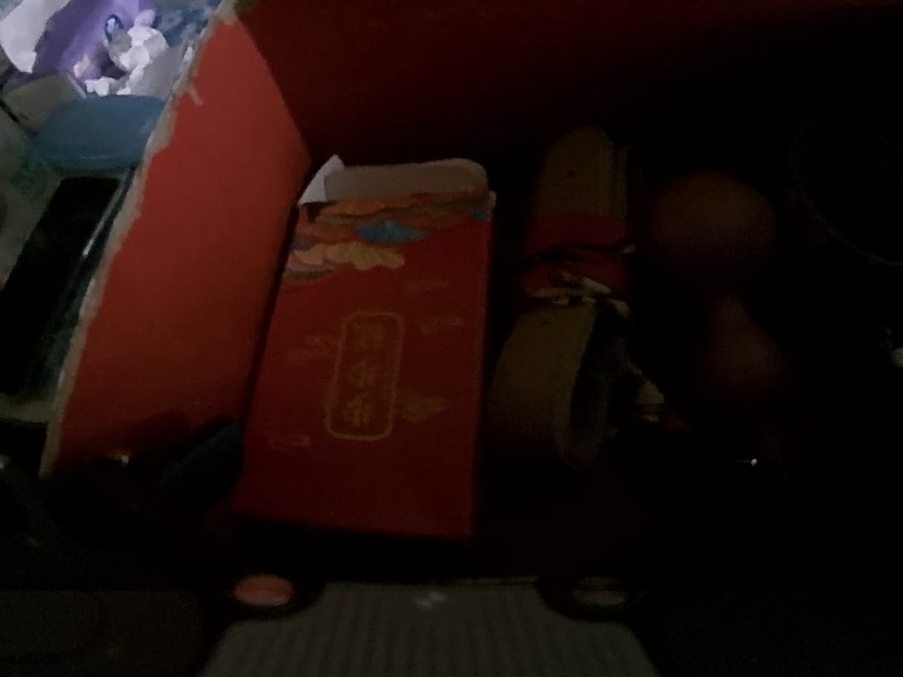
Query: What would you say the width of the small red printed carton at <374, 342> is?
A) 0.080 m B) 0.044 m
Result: A) 0.080 m
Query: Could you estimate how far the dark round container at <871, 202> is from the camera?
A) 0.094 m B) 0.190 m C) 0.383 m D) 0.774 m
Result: B) 0.190 m
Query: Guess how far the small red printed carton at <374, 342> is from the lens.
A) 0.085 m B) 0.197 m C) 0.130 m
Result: B) 0.197 m
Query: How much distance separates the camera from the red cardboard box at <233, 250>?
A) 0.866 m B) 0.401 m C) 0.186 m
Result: C) 0.186 m
